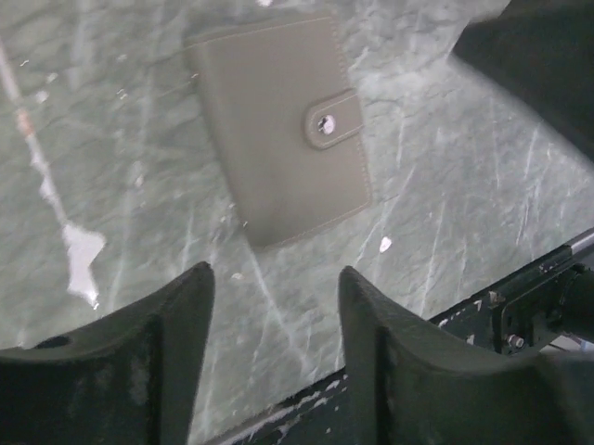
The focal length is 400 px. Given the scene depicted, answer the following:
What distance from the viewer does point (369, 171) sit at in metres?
0.248

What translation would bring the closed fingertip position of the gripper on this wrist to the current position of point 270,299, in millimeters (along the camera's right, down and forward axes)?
(-7, 26, 80)

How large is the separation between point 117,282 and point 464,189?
239mm

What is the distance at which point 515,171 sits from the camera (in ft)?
1.048

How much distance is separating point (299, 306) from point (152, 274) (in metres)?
0.089

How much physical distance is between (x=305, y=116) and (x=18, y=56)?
0.406 feet

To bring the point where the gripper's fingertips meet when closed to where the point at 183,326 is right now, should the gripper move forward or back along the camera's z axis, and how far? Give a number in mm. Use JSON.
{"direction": "back", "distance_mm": 38}

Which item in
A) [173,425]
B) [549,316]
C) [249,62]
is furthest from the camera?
[549,316]

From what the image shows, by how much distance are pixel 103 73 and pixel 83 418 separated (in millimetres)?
152

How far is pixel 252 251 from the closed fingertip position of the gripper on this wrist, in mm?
71

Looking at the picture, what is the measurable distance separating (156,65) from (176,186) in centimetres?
5.5

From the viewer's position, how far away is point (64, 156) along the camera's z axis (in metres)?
0.167

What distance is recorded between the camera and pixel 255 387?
23.5cm

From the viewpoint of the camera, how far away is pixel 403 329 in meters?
0.087

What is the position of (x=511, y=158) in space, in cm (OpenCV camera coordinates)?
(16.8, -5.0, 31.4)

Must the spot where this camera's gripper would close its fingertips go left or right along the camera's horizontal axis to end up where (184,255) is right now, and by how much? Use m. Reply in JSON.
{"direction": "left", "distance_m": 0.048}

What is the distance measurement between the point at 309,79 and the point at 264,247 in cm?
9.0

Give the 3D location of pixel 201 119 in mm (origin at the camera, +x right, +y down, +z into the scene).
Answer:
(-46, -50, 192)

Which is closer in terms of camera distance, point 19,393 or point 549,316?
point 19,393

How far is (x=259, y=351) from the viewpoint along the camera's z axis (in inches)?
9.13

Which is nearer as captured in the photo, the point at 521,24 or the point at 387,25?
the point at 521,24

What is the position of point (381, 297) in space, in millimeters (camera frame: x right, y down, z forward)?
(24, 21, 111)

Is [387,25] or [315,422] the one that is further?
[315,422]

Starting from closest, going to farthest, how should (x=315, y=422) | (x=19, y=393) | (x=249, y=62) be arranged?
(x=19, y=393) → (x=249, y=62) → (x=315, y=422)

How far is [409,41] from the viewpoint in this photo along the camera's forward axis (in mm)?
245

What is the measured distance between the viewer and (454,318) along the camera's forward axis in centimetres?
31.3

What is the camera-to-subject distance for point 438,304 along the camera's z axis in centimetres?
30.2
